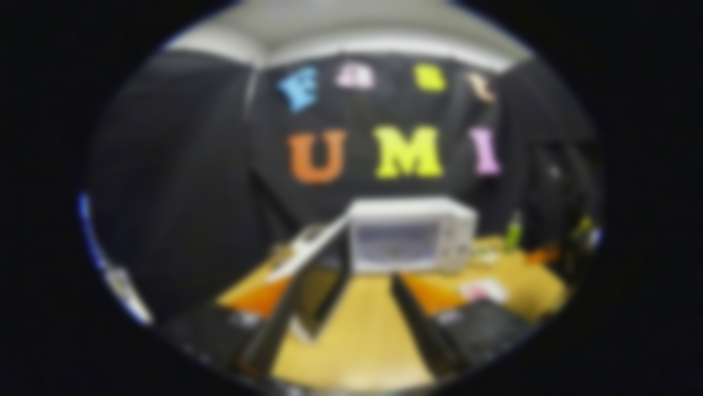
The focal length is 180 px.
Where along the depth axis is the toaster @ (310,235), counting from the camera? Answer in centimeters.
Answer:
54.9 centimeters.
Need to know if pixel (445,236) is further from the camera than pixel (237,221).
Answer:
No.
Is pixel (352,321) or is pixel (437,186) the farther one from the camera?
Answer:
Pixel (437,186).
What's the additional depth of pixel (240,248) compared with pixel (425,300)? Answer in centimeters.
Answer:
66.3 centimeters.
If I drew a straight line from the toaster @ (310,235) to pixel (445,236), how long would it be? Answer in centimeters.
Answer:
42.2 centimeters.
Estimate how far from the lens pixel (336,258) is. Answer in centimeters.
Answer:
41.6 centimeters.
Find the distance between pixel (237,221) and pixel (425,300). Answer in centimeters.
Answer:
90.6 centimeters.
